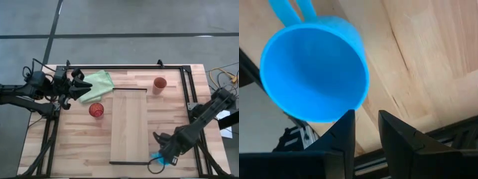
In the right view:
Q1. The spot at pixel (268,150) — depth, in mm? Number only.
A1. 1524

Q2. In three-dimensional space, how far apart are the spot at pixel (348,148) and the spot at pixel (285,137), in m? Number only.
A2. 0.474

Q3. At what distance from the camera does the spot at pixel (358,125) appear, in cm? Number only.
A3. 27.3

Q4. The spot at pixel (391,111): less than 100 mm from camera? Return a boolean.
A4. False

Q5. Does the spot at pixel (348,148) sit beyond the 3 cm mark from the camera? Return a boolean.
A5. True

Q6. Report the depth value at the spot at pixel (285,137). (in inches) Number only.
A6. 18.6

